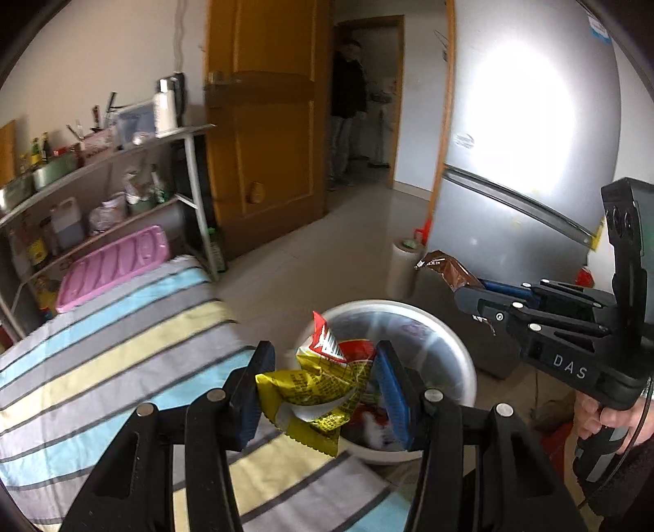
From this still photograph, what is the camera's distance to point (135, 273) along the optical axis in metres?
0.68

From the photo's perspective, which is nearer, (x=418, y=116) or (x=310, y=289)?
(x=310, y=289)

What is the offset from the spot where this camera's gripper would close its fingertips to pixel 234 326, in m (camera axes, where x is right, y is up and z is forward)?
(-0.109, -0.021, 0.163)

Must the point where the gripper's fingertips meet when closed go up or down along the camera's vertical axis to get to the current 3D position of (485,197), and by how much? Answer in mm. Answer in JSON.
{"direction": "up", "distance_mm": 254}

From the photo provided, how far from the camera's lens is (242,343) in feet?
0.89

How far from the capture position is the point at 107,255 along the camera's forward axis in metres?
0.76

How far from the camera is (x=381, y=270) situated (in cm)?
128.9

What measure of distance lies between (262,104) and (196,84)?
1.253 ft

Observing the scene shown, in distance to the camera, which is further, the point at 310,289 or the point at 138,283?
the point at 310,289

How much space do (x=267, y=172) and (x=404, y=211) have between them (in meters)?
1.23

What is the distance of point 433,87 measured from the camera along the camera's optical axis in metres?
1.63

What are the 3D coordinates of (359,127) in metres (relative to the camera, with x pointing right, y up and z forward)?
(0.475, 2.032, 2.852)

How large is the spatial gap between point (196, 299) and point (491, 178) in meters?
0.70

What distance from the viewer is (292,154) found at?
1.29 metres

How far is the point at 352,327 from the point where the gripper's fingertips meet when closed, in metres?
0.27

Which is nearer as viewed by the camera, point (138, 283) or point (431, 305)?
point (138, 283)

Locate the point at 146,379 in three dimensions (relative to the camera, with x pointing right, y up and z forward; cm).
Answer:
(-20.0, -11.0, 21.7)

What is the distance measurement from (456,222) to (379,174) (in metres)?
2.61

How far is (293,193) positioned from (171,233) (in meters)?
0.75

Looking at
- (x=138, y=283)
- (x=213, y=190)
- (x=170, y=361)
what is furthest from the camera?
(x=213, y=190)

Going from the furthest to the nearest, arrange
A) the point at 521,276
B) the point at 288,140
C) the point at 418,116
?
the point at 418,116
the point at 288,140
the point at 521,276

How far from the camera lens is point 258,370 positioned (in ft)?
0.30

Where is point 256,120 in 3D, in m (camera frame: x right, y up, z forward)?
(-0.325, 0.785, 1.019)

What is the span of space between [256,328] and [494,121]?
1.04 m

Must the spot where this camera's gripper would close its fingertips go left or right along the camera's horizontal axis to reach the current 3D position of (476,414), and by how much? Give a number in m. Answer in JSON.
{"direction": "right", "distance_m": 0.052}

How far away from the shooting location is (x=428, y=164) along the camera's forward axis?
2.09 m

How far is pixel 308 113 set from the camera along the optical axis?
3.990 ft
